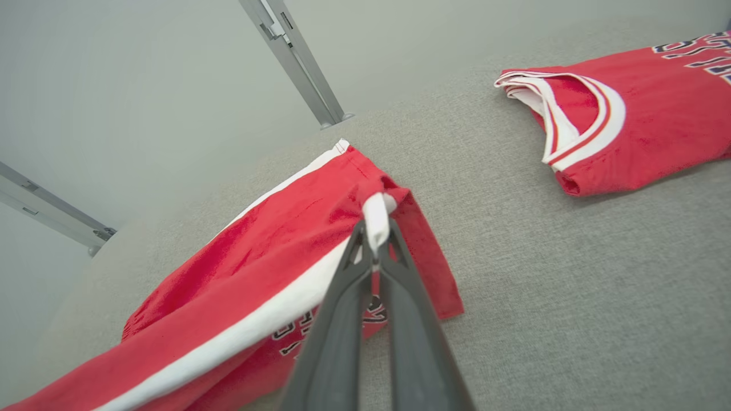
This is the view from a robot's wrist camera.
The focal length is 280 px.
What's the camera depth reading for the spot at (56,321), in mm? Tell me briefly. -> The camera is 455 millimeters from the spot at (56,321).
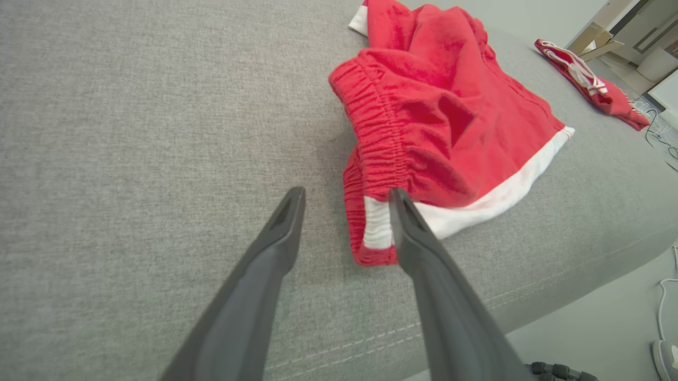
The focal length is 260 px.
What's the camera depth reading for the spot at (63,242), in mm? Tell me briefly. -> The camera is 99 millimeters from the spot at (63,242).
